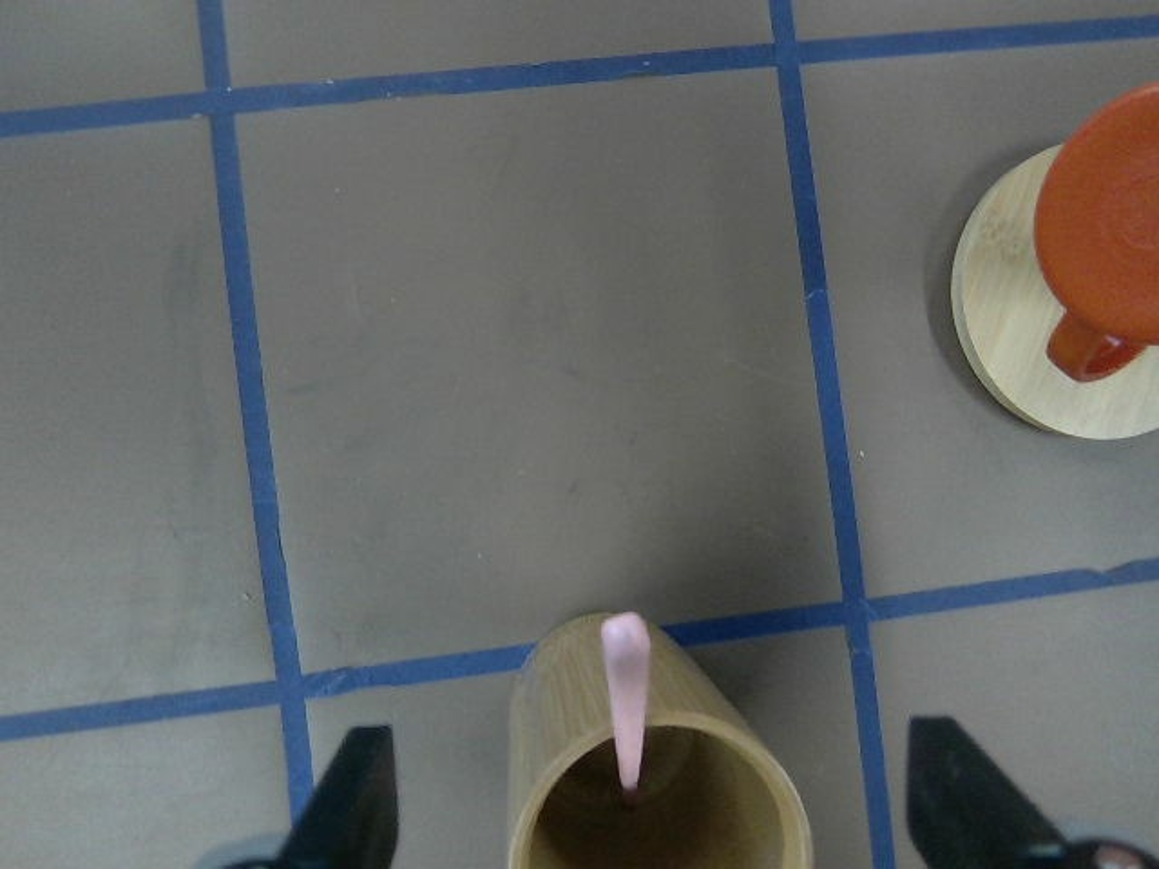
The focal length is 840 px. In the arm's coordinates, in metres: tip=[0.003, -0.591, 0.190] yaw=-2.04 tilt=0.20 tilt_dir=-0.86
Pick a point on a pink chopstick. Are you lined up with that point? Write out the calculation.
Pink chopstick: pixel (625, 696)
Where the gripper would land: (632, 711)
Offset right in the image ≈ -0.003 m
Offset up in the image ≈ 0.006 m
Image right, in the arm's axes = (cos(yaw), sin(yaw)) = (cos(-2.04), sin(-2.04)) = (-0.452, -0.892)
Image up, in the arm's axes = (-sin(yaw), cos(yaw)) = (0.892, -0.452)
Move = offset right × image right + offset up × image up = -0.003 × (-0.452, -0.892) + 0.006 × (0.892, -0.452) = (0.007, 0.000) m
Target = tip + move = (0.003, -0.591) + (0.007, 0.000) = (0.010, -0.591) m
Distance to move = √(0.007² + 0.000²) = 0.007 m
Lined up (within 0.02 m)? 0.007 < 0.02, so yes
